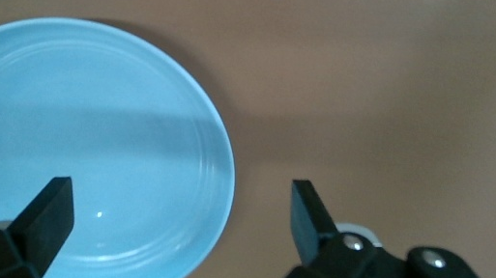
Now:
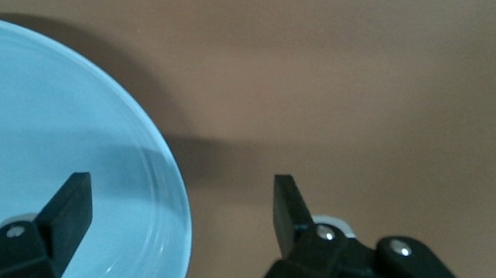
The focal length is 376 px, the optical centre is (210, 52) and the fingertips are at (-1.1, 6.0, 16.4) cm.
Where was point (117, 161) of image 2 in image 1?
[175, 130]
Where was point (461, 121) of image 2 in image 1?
[435, 95]
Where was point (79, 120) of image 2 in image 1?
[146, 98]
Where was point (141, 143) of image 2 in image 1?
[194, 114]
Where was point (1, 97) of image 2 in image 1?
[85, 84]
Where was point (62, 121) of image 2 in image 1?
[132, 99]
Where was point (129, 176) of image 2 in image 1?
[183, 142]
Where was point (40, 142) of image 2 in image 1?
[114, 117]
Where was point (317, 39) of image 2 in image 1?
[323, 33]
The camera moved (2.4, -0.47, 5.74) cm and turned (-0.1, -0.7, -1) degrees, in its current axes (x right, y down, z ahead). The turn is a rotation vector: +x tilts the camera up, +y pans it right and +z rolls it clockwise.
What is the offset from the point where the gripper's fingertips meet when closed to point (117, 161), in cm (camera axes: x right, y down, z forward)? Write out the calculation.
Match in image 1: (175, 130)
Lens distortion: small
Corrected for the turn = (175, 130) rotated by (0.1, 0.7, 1) degrees = (178, 129)
Disparity in x = 178 - 117 = 61 px
Pixels from centre = 178 - 210 = -32 px
Depth = (focal length * move right - pixels from centre * move ahead) / disparity = (376 * 2.4 - (-32) * 5.74) / 61 = (902.4 - (-183.68)) / 61 = 1086.08 / 61 = 17.8 cm
Right of the camera = (x - centre x) * depth / focal length = (117 - 210) * 17.8 / 376 = -4.4 cm
Down from the camera = (y - centre y) * depth / focal length = (161 - 52) * 17.8 / 376 = 5.2 cm
Offset = (right, down, depth) - fingertips = (-4.4, 5.2, 17.8) - (-1.1, 6.0, 16.4) = (-3.3, -0.8, 1.4) cm
Between the fingers? no
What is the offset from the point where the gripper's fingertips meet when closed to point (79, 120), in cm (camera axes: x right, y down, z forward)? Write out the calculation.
Match in image 1: (146, 98)
Lens distortion: small
Corrected for the turn = (146, 98) rotated by (0.1, 0.7, 1) degrees = (150, 96)
Disparity in x = 150 - 79 = 71 px
Pixels from centre = 150 - 210 = -60 px
Depth = (focal length * move right - pixels from centre * move ahead) / disparity = (376 * 2.4 - (-60) * 5.74) / 71 = (902.4 - (-344.4)) / 71 = 1246.8 / 71 = 17.6 cm
Right of the camera = (x - centre x) * depth / focal length = (79 - 210) * 17.6 / 376 = -6.1 cm
Down from the camera = (y - centre y) * depth / focal length = (120 - 52) * 17.6 / 376 = 3.2 cm
Offset = (right, down, depth) - fingertips = (-6.1, 3.2, 17.6) - (-1.1, 6.0, 16.4) = (-5.0, -2.8, 1.2) cm
Between the fingers? no
